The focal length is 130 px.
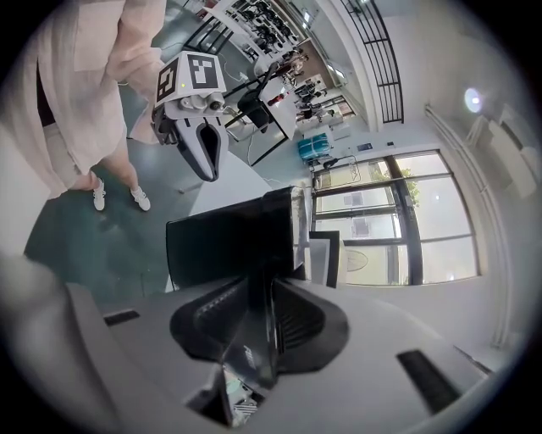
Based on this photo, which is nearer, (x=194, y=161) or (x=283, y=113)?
(x=194, y=161)

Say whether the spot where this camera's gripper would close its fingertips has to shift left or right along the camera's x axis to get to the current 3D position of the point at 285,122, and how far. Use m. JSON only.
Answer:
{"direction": "right", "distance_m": 0.272}

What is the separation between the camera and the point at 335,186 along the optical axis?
3.518 m

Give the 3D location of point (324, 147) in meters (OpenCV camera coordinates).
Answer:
(1.677, -1.847, 3.132)

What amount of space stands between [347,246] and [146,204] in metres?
3.686

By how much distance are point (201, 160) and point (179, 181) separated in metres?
1.175

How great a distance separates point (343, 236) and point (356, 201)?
1.042 meters

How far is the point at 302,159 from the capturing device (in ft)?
12.079

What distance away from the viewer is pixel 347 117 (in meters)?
3.745

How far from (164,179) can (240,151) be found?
1119 millimetres

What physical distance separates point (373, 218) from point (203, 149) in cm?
370.2

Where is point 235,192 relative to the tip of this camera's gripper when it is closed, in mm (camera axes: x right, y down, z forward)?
(-153, -169, 571)

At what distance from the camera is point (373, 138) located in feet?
9.490

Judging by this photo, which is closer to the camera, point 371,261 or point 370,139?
point 371,261

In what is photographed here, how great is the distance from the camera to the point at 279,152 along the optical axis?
8.695 ft

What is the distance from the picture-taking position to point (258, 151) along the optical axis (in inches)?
80.42

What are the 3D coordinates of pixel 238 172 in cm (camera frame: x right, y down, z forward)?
(-14.9, -23.9, 70.3)

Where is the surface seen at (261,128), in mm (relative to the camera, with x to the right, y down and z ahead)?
(-39, -1059, 1404)

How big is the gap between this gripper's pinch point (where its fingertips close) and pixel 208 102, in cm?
24.8

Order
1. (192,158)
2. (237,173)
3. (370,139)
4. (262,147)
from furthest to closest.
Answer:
(370,139)
(262,147)
(237,173)
(192,158)

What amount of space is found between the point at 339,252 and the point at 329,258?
0.026m

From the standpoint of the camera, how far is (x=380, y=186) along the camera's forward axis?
267.6cm

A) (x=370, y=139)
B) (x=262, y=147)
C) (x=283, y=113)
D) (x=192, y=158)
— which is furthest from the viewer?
(x=370, y=139)

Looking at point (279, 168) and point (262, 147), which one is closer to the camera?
point (262, 147)

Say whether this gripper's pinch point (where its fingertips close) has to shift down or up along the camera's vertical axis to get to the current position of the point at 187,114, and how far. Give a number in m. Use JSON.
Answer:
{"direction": "up", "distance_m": 0.202}

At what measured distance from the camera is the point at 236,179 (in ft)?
2.269

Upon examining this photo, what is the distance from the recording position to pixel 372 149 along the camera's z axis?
284.2cm
